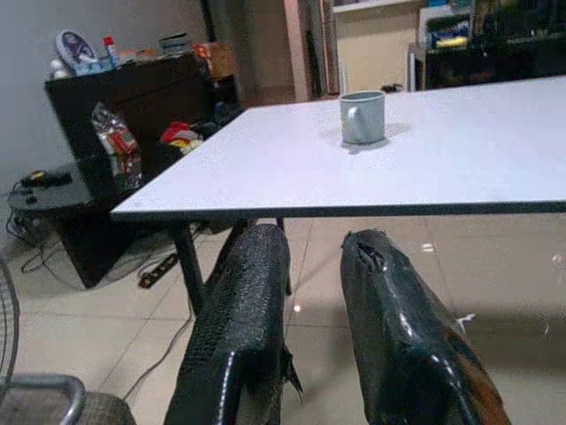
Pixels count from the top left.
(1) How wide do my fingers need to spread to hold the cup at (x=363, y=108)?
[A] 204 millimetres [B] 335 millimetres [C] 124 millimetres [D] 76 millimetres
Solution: [D]
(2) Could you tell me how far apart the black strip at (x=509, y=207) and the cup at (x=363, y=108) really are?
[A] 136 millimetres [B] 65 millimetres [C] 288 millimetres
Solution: [C]
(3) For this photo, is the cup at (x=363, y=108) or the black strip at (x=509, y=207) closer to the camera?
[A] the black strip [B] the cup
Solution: [A]
